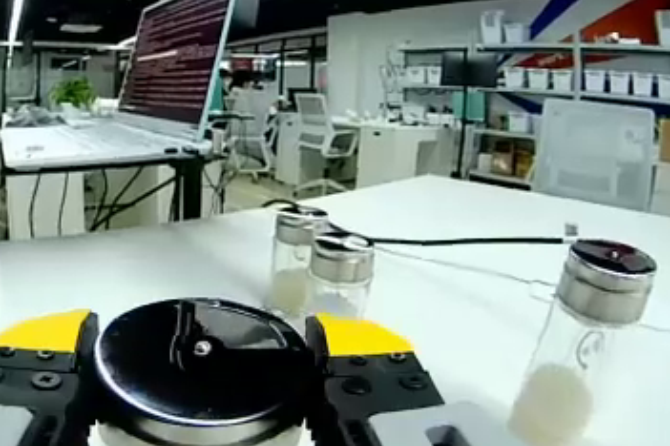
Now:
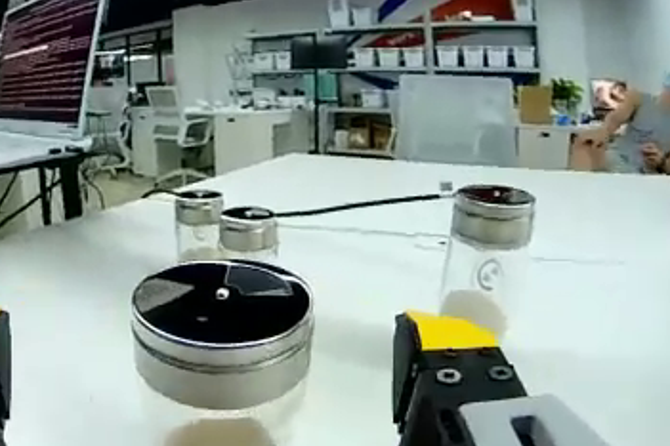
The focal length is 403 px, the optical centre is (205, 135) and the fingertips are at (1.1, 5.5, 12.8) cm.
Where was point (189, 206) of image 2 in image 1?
[290, 224]
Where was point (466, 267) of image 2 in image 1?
[566, 338]
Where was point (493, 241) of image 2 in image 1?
[598, 316]
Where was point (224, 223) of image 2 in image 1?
[315, 249]
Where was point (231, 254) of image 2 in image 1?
[320, 282]
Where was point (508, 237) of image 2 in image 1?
[615, 314]
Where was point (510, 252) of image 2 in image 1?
[615, 329]
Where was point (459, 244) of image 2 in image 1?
[561, 312]
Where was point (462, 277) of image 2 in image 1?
[560, 348]
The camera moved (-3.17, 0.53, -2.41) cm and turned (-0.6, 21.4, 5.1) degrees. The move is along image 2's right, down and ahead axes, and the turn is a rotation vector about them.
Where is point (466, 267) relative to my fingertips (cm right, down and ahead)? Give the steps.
Same point in image 1: (566, 338)
Lens distortion: too large to triangulate
Depth by eye ≈ 18.7 cm
Right of the camera ≈ 15.1 cm
Down from the camera ≈ 7.6 cm
From the fingertips = (right, down, depth) − fingertips = (15.1, 7.6, 18.7) − (1.1, 5.5, 12.8) = (14.0, 2.1, 5.9) cm
Would closing now pinch that exact spot? no
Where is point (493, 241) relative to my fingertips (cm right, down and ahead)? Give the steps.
Same point in image 1: (598, 316)
Lens distortion: too large to triangulate
Depth by eye ≈ 17.4 cm
Right of the camera ≈ 15.8 cm
Down from the camera ≈ 5.8 cm
From the fingertips = (right, down, depth) − fingertips = (15.8, 5.8, 17.4) − (1.1, 5.5, 12.8) = (14.7, 0.3, 4.6) cm
Would closing now pinch that exact spot? no
